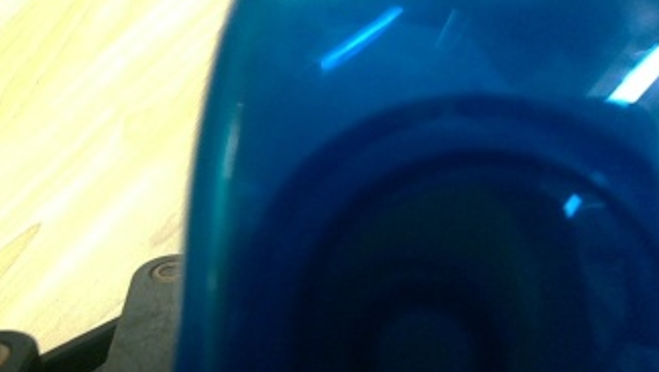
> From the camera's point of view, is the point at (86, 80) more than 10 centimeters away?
Yes.
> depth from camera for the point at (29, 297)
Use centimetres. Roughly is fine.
22 centimeters.
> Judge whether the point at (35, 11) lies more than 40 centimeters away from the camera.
No.
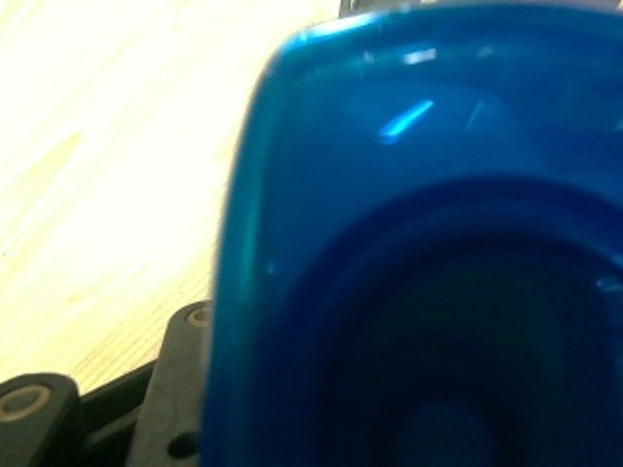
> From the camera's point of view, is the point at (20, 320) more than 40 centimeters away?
No.
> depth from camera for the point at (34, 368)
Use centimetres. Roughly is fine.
20 centimeters.
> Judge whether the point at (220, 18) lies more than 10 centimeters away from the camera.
Yes.
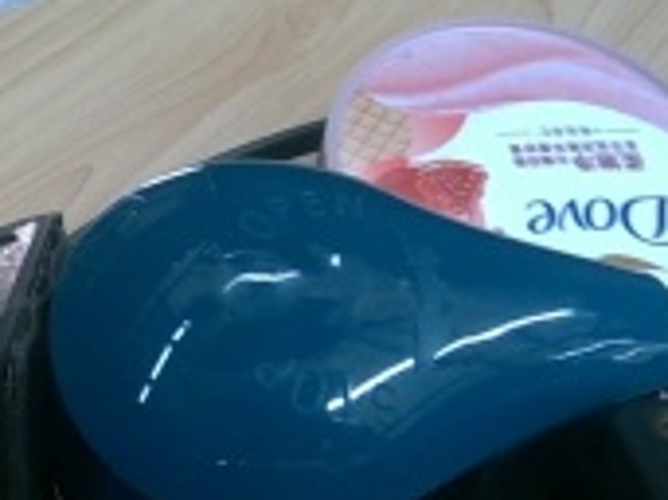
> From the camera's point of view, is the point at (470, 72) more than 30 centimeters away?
No.
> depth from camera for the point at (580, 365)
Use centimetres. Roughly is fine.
8 centimeters.
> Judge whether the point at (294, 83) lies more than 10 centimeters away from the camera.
Yes.
